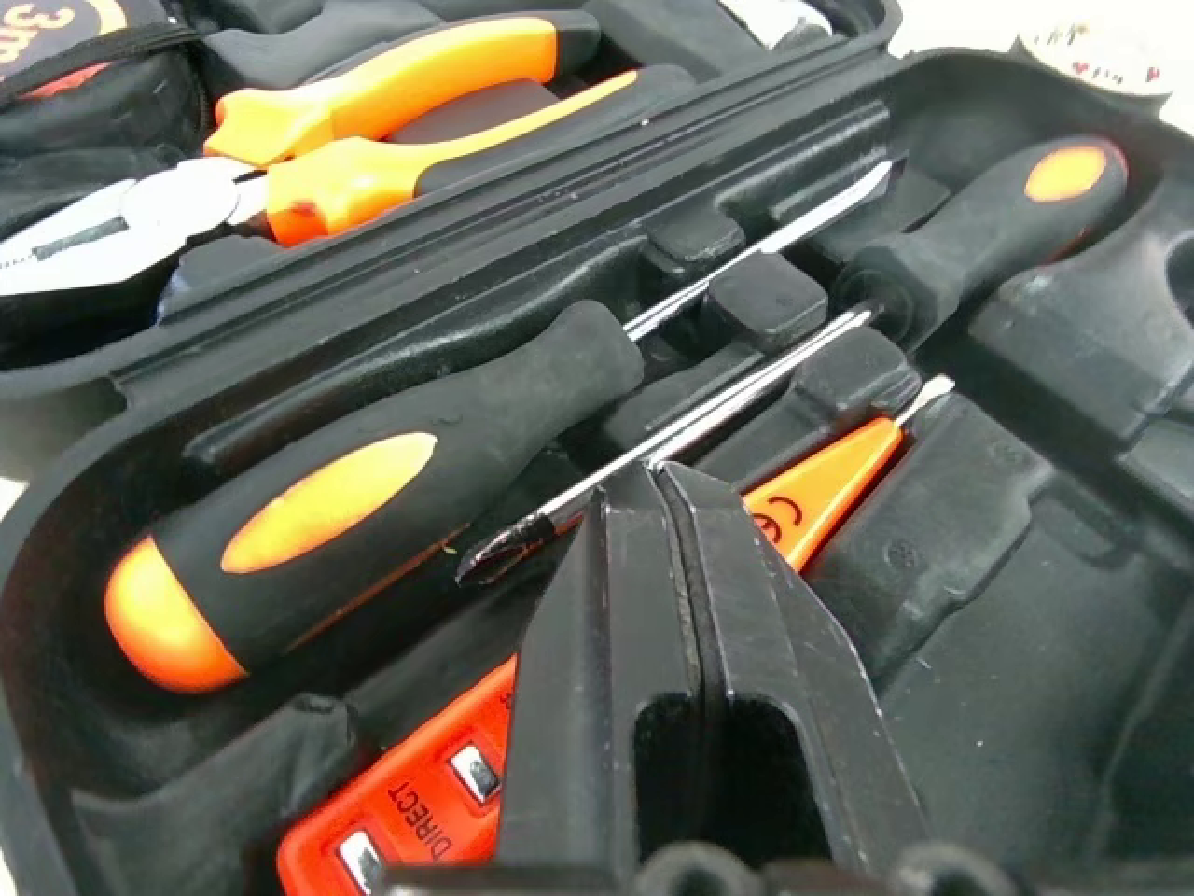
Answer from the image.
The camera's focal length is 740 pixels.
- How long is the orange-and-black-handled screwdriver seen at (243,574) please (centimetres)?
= 8.4
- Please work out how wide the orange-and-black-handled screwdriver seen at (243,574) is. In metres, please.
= 0.023
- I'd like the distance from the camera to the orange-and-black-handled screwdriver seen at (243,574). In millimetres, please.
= 92
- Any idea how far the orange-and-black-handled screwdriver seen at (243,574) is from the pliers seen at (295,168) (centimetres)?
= 8.1
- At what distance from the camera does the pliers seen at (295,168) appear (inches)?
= 5.3
